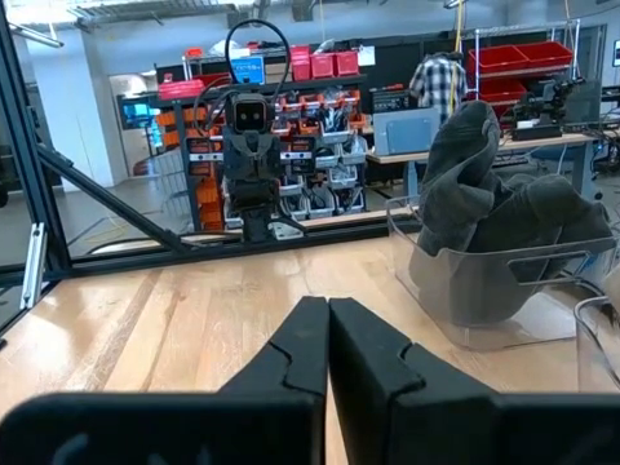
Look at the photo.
distance from camera to the surface at x=165, y=350	0.47 m
distance to the surface at x=133, y=39 minus distance to the surface at x=171, y=110	1.58 m
deeper object, the surface at x=419, y=23 vs the surface at x=195, y=167	the surface at x=419, y=23
farthest of the surface at x=314, y=193 and the surface at x=492, y=118	the surface at x=314, y=193
